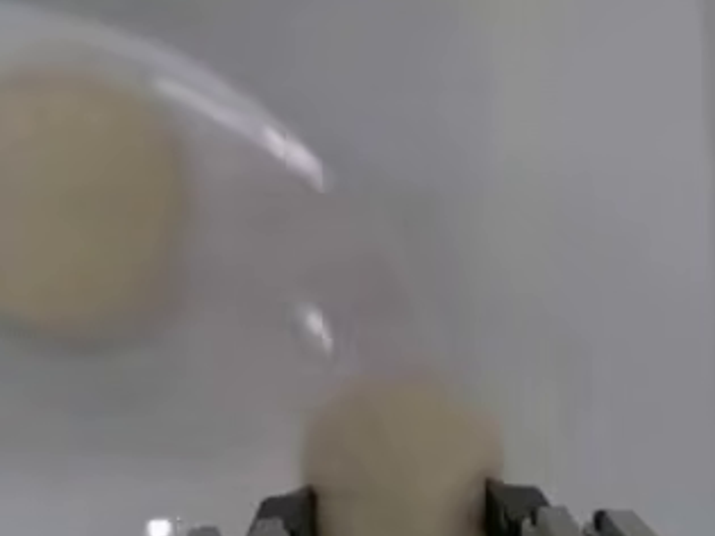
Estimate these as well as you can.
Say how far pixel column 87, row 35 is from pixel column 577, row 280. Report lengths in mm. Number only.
245
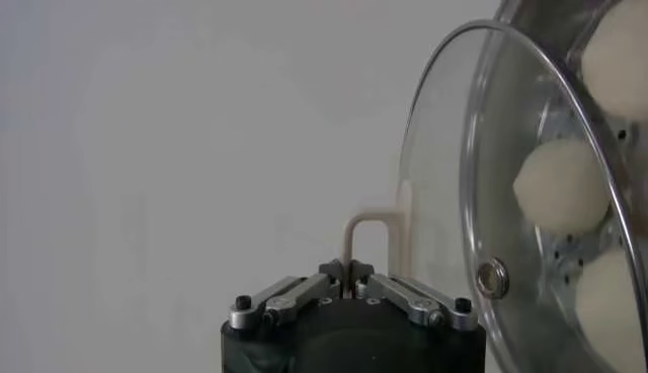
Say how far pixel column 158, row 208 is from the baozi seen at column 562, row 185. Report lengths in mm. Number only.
562
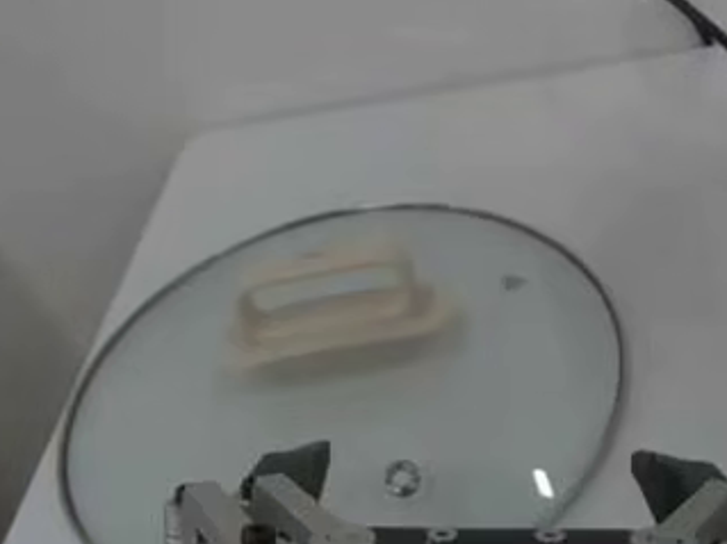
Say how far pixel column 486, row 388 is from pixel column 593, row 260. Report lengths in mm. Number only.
116
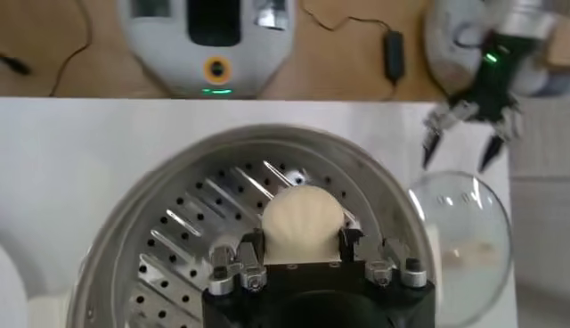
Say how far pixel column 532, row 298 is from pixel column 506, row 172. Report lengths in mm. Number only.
616
